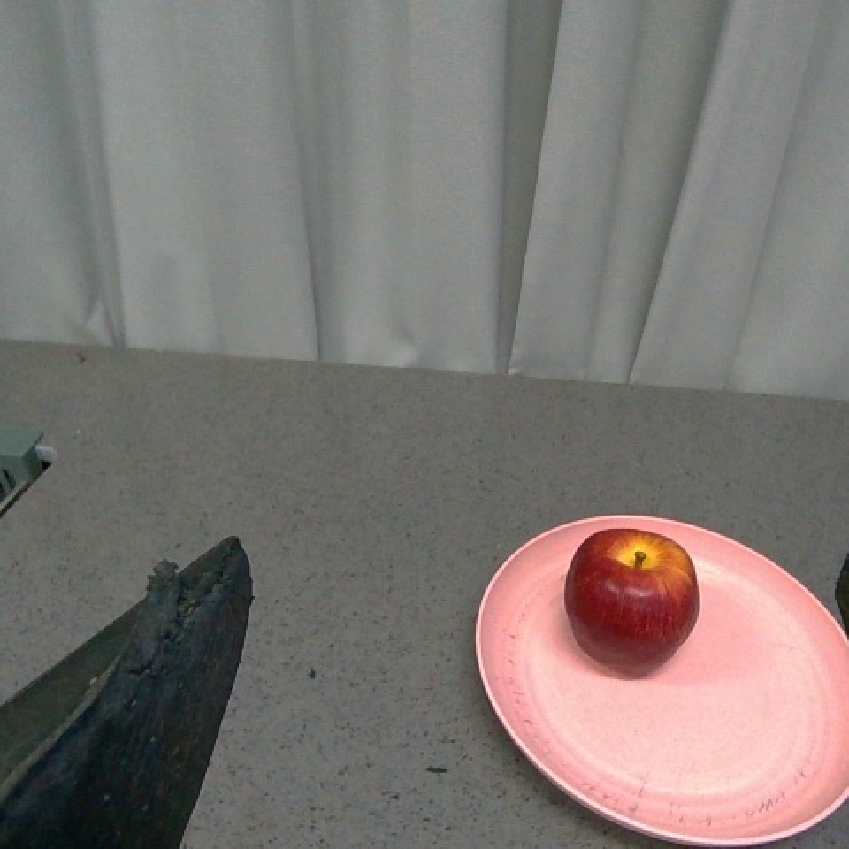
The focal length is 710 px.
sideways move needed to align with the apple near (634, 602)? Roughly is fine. Should be 79 millimeters right.
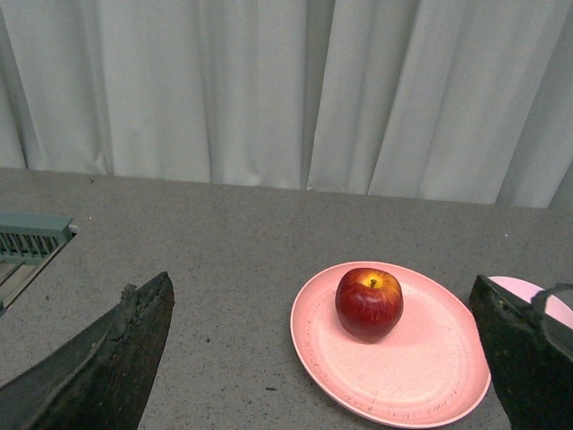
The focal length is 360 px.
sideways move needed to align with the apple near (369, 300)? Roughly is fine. Should be 82 millimeters right.
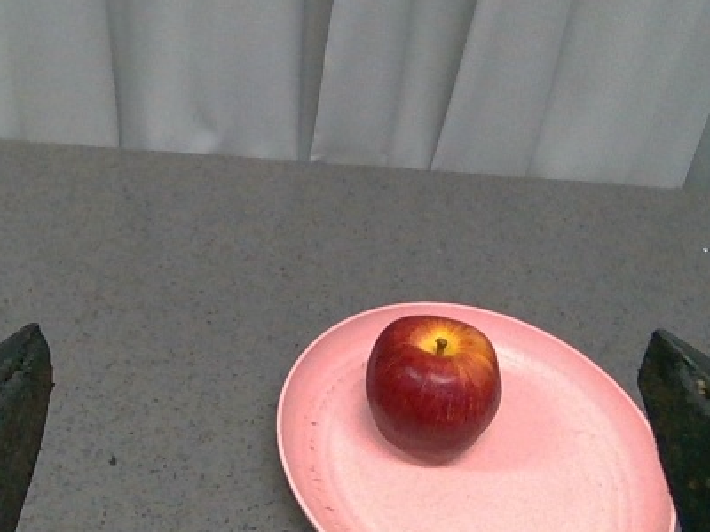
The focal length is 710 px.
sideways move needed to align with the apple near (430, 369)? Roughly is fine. Should be 77 millimeters right.
